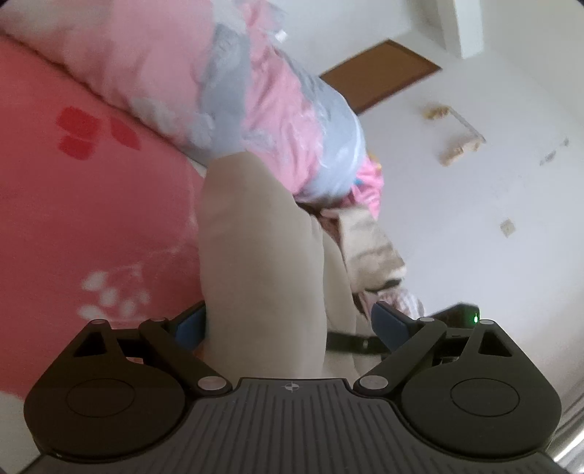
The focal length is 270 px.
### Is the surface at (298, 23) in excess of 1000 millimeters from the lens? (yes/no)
yes

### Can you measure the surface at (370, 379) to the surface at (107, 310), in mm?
144 millimeters

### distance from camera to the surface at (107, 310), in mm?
129 millimeters

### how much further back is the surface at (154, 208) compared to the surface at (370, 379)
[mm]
164 millimeters

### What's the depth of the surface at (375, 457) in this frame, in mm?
38 millimeters

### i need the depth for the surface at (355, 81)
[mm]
2250 millimeters

